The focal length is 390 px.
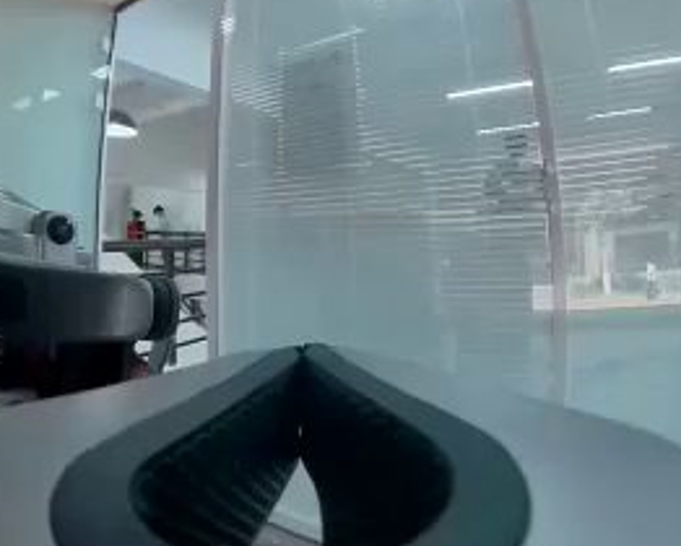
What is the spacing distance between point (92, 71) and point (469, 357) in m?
2.151

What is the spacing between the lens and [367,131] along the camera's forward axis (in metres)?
1.102

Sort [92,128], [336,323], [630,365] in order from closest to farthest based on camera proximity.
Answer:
[630,365]
[336,323]
[92,128]

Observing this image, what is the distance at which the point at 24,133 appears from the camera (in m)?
1.430

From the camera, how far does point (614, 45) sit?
29.47 inches

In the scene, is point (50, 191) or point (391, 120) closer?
point (391, 120)

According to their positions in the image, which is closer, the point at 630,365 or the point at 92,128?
the point at 630,365

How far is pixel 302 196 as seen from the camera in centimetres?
122.2

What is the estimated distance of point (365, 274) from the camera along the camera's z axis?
1.154 m

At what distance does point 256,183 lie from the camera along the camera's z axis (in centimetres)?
129.7

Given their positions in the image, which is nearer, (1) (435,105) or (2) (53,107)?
(1) (435,105)

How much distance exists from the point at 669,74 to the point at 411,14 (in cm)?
71.5

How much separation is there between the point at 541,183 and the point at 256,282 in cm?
92.3

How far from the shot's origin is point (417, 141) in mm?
1039

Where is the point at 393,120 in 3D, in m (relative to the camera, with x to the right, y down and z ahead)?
(0.159, -0.427, 1.063)

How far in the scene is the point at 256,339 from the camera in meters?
1.353

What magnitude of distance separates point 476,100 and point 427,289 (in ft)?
1.722

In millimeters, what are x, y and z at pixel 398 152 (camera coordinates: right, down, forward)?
(169, -334, 1068)

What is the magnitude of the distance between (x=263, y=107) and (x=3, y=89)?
129.7 cm

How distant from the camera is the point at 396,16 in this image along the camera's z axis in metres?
1.008

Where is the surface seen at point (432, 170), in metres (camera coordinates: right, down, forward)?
(0.253, -0.269, 1.031)

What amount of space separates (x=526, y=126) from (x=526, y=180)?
139mm

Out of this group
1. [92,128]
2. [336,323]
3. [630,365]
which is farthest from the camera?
[92,128]
